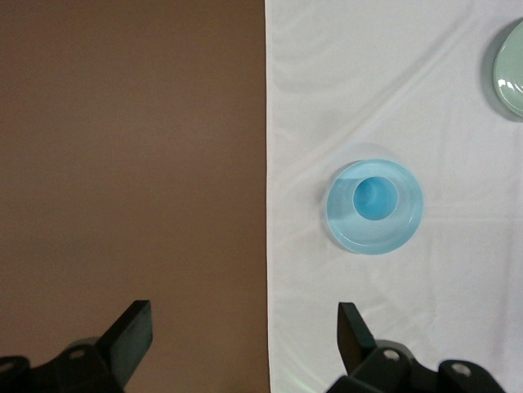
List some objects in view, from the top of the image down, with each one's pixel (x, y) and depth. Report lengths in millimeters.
blue plastic cup: [376, 198]; 590 mm
blue saucer: [374, 206]; 589 mm

